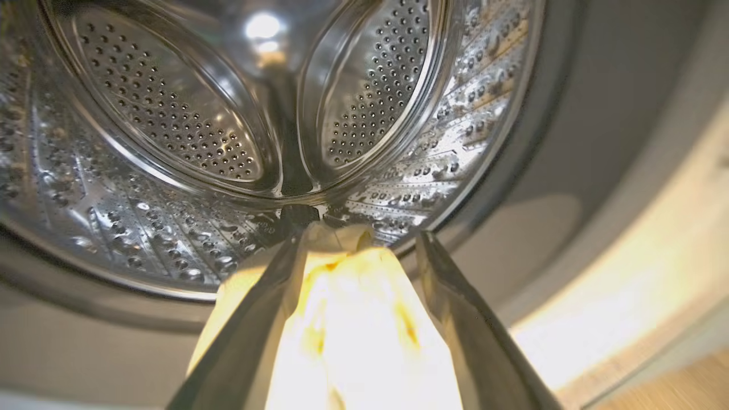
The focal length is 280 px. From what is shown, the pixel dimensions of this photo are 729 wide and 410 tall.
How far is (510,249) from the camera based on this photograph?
5.30 inches

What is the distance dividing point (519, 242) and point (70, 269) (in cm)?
26.2

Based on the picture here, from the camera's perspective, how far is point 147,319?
0.565ft

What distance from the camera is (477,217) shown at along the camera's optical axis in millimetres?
155

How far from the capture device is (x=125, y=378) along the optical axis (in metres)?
0.138

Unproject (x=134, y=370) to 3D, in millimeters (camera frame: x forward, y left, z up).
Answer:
(144, 123, -93)

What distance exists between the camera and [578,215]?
0.360 ft

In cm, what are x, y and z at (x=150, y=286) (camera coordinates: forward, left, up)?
(19.0, 14.9, -6.1)

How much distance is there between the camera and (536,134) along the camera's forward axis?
0.125 m

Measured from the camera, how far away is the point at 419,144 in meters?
0.365

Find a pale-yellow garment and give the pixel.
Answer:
(353, 324)

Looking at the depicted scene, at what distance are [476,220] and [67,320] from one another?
0.233m

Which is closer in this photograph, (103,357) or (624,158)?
(624,158)

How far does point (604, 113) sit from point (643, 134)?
0.049 feet

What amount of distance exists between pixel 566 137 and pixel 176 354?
0.233 metres

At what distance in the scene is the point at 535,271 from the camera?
0.123 m

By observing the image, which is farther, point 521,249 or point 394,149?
point 394,149

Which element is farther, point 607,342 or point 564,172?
point 607,342
